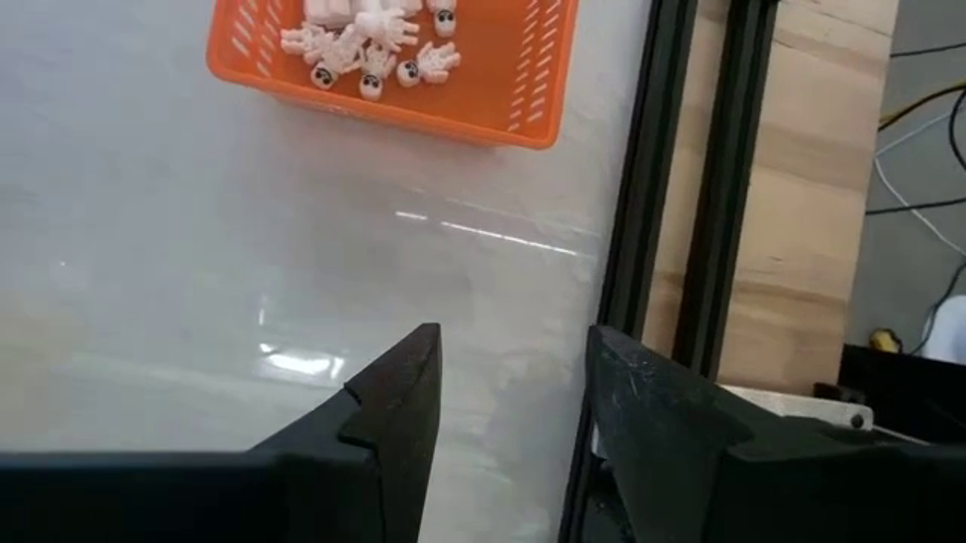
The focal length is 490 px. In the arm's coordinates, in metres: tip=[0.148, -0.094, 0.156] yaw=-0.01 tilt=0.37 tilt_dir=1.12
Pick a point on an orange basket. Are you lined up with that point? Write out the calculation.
Orange basket: at (408, 64)
Where the gripper would land: (449, 295)
Offset right in the picture ~ -0.023 m
Offset up in the picture ~ 0.121 m
Picture right, in the arm's axes = (cos(yaw), sin(yaw)) = (cos(-0.01), sin(-0.01)) = (1.000, -0.010)
Picture up, in the arm's axes = (-sin(yaw), cos(yaw)) = (0.010, 1.000)
Move = offset right * picture right + offset up * picture up = -0.023 * (1.000, -0.010) + 0.121 * (0.010, 1.000) = (-0.022, 0.121) m
Goal = tip + move = (0.148, -0.094) + (-0.022, 0.121) = (0.126, 0.027) m
Distance to move = sqrt((-0.022)**2 + 0.121**2) = 0.123 m
Lined up (within 0.02 m)? 0.123 >= 0.02, so no
